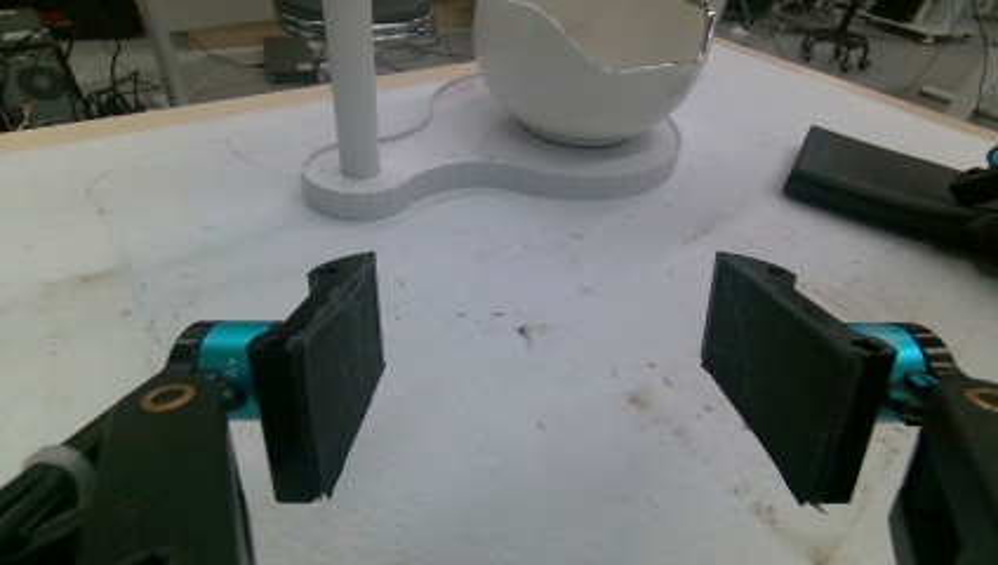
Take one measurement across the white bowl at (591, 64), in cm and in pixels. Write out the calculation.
Actual size ~ 11.9 cm
Edges: (481, 72), (697, 72)
Size in pixels = 697 - 481 = 216 px
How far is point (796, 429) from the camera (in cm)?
8.1
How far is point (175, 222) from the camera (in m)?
0.239
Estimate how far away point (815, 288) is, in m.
0.252
